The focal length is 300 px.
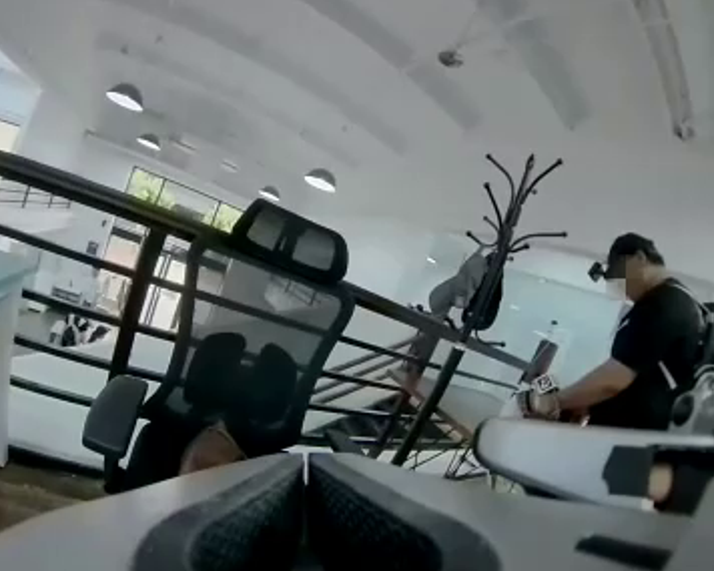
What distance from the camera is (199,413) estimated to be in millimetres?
714

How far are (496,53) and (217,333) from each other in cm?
324.7

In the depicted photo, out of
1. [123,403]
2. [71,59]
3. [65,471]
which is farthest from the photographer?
[71,59]

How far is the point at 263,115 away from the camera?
4451mm

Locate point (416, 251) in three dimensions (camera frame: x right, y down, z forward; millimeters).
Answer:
(932, -534, 4788)

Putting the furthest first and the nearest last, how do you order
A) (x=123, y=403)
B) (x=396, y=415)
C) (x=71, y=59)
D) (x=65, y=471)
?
(x=71, y=59) → (x=396, y=415) → (x=65, y=471) → (x=123, y=403)

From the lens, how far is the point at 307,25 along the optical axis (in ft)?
9.138

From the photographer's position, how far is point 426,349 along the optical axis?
5.261ft

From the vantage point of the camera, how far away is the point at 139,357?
897 mm

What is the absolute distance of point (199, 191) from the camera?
5472 millimetres

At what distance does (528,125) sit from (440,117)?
110.7 cm

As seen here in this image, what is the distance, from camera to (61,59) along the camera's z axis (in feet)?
7.975

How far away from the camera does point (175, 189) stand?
5256 mm

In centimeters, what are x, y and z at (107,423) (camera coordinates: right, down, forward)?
(-39.0, 22.3, 35.2)

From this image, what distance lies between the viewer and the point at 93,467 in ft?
2.306

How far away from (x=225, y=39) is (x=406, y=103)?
8.138 ft

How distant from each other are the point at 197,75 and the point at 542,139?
4.684m

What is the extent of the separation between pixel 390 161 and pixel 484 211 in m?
1.651

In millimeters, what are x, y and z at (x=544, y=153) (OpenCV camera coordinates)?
(2326, -1602, 3389)

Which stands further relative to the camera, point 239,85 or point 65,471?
point 239,85

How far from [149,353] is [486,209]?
4467 mm

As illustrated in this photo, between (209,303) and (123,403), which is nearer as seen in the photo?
(123,403)

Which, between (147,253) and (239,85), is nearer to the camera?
(147,253)
